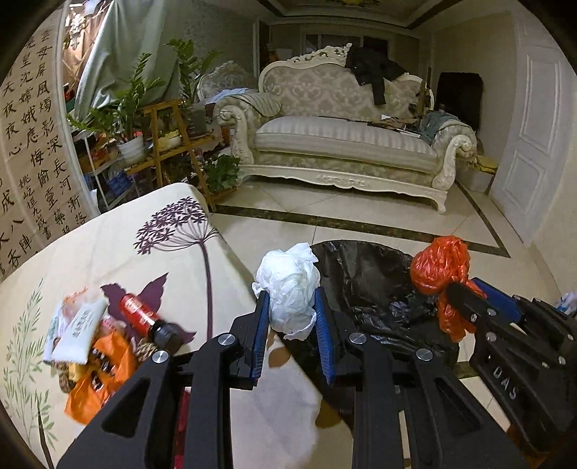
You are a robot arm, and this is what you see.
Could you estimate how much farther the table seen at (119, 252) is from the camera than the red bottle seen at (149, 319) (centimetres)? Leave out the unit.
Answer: 8.7
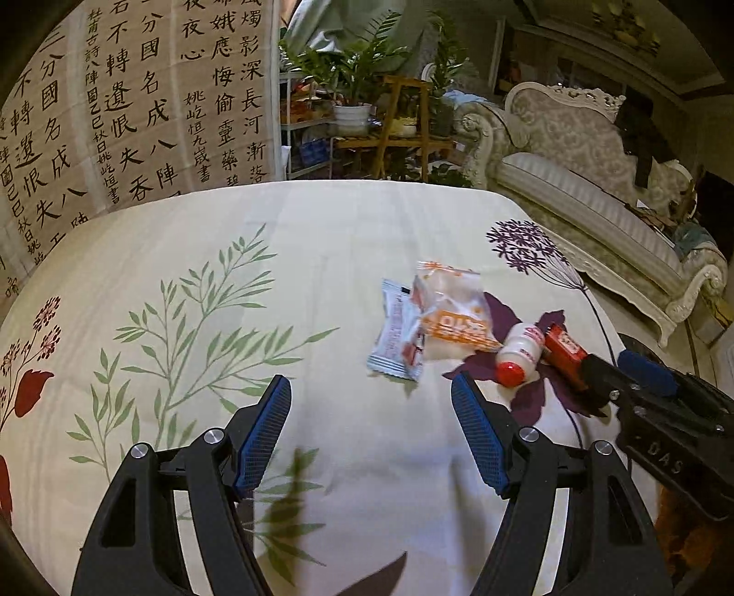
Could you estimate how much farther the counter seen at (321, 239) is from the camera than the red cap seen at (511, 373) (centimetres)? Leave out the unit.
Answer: 10.0
